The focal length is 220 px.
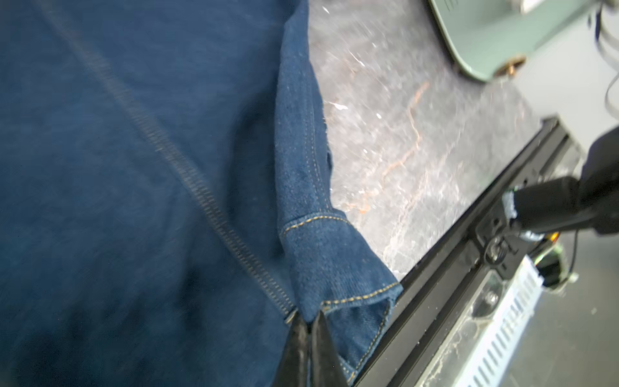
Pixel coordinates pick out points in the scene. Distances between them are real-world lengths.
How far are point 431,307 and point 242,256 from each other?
7.79 inches

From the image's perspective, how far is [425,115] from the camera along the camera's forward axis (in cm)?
30.6

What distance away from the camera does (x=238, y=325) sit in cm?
15.8

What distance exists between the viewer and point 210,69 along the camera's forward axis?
0.21 meters

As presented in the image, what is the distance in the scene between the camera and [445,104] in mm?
329

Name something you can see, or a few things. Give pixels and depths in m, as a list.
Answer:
- denim (134, 167): 0.163 m

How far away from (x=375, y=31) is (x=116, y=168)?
13.88 inches

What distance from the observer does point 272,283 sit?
17.4cm

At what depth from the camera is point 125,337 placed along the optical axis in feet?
0.44

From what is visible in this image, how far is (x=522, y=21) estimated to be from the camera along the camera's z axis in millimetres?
267

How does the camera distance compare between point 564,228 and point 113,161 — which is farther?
point 564,228

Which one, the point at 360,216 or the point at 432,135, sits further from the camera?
the point at 432,135

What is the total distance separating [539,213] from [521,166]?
121 mm

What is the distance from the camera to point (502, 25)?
281 mm

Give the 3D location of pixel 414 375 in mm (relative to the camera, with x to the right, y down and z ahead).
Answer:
(97, 154, 196)

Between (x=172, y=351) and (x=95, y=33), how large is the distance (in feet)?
0.80

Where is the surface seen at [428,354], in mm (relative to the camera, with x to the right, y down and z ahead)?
(115, 143, 206)

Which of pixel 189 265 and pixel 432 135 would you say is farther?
pixel 432 135
